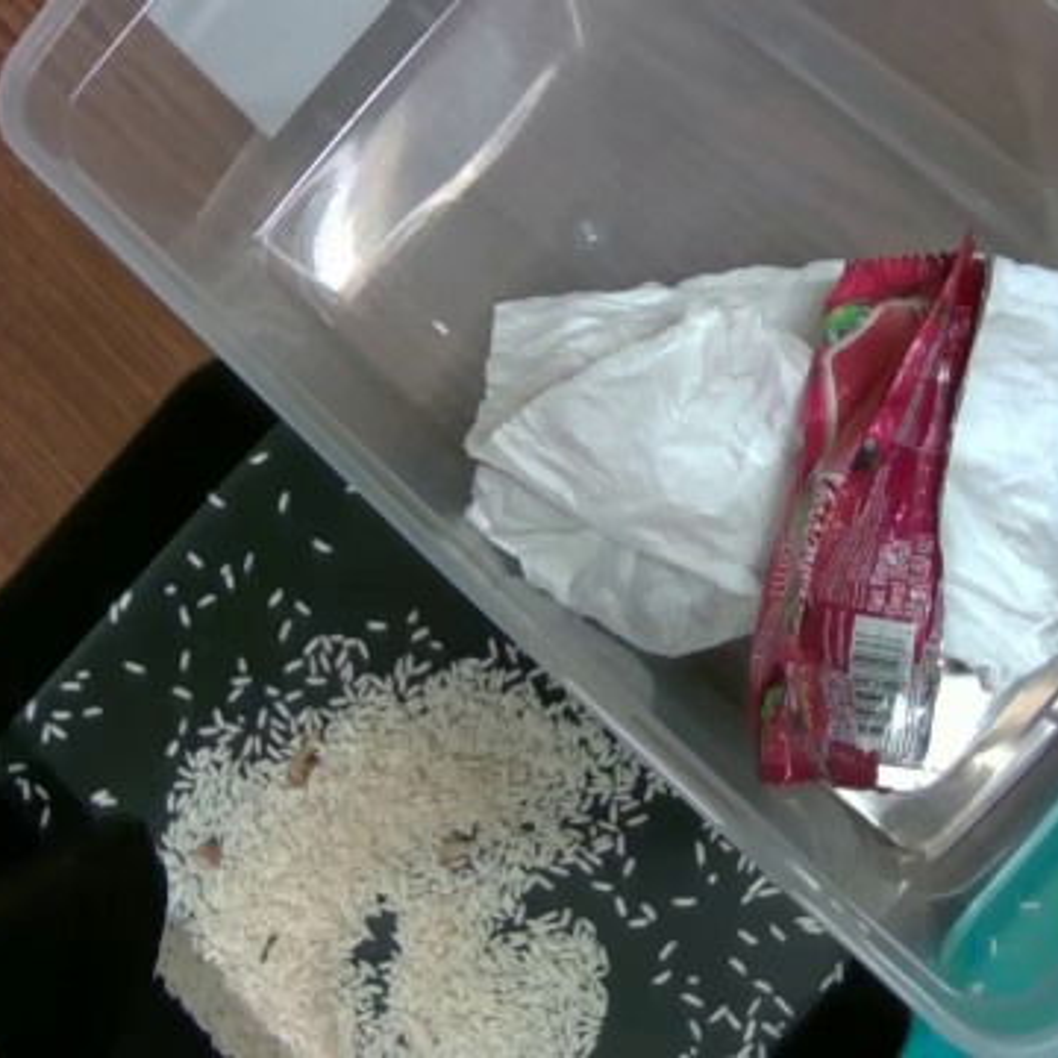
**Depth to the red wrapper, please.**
239 mm

